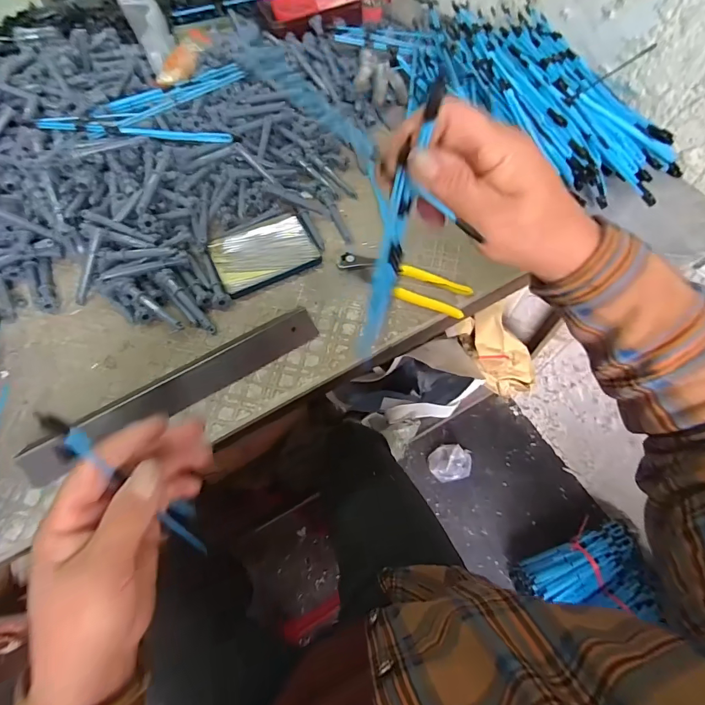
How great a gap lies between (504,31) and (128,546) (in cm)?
74.9

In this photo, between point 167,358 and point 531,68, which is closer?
point 167,358

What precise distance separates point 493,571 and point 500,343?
1.892 ft

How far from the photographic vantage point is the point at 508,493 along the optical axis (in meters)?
1.09

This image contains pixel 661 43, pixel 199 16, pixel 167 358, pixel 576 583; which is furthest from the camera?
pixel 576 583

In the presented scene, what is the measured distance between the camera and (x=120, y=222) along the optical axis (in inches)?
20.16

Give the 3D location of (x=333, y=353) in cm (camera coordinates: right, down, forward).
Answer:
(-2.2, 0.1, 45.8)

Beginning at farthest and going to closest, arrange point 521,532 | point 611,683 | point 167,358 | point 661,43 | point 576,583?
point 521,532 → point 576,583 → point 661,43 → point 167,358 → point 611,683

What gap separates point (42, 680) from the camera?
0.671 ft

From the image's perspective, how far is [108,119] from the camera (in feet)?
1.83

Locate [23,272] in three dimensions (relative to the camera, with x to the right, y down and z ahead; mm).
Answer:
(-420, -101, 513)

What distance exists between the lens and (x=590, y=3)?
22.56 inches

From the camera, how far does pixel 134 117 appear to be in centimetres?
56.2

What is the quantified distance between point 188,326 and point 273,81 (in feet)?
1.37

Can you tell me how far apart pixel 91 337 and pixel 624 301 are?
52.4 centimetres

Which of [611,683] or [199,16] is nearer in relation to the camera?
[611,683]

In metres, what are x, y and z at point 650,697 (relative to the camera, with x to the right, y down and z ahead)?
(0.134, 0.155, 0.181)

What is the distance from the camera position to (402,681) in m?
0.26

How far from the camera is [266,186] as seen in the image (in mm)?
538

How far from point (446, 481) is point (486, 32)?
0.97 m

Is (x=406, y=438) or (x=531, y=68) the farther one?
(x=406, y=438)

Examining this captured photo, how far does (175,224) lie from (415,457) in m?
0.88

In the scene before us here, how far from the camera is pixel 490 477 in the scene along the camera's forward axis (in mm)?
1100
